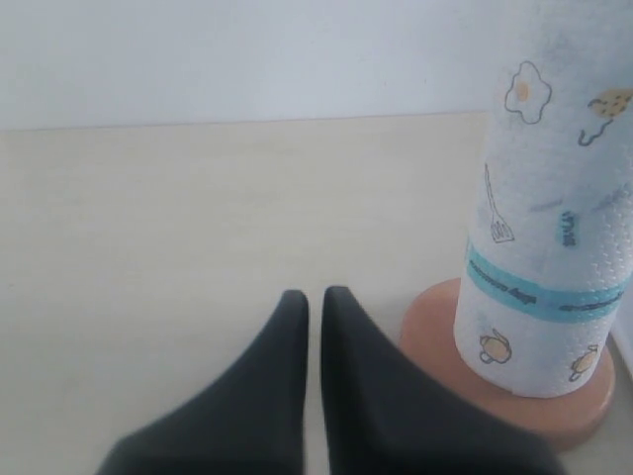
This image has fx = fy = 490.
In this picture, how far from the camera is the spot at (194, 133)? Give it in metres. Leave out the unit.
0.629
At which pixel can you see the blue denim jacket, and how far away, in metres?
blue denim jacket not found
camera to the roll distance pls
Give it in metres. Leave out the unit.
0.211
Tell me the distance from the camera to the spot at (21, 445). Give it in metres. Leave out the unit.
0.285
